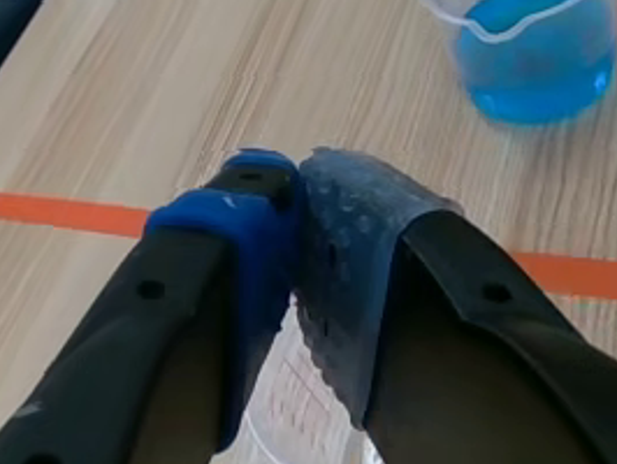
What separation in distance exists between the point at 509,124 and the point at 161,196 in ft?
0.660

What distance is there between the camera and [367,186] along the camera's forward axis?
0.372 feet

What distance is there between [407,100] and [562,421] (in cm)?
45.4

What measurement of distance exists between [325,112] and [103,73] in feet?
0.601

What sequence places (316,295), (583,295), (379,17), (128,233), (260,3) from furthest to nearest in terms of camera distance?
1. (260,3)
2. (379,17)
3. (128,233)
4. (583,295)
5. (316,295)

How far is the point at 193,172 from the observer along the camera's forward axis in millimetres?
539

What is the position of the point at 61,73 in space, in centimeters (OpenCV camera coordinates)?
(-17.8, -11.5, 64.1)

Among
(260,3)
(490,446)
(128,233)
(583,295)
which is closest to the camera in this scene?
(490,446)

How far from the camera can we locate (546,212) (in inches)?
17.68

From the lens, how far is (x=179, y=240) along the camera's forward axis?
0.323 feet

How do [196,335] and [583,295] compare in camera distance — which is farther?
[583,295]

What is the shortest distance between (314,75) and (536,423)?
489 millimetres

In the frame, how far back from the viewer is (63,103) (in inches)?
24.41

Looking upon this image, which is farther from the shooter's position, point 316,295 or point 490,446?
point 316,295

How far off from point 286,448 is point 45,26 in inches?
16.38

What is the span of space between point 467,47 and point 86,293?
24.8 centimetres

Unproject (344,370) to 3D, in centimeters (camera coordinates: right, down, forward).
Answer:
(0.4, 1.7, 11.7)

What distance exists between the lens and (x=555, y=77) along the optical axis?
43.5 cm

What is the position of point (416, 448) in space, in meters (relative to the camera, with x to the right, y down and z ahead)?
(0.011, 0.024, 0.102)

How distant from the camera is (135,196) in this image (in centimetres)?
54.6

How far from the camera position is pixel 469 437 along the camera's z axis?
0.295 ft

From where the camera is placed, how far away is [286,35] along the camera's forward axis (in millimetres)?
584

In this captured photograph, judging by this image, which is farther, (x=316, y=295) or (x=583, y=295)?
(x=583, y=295)
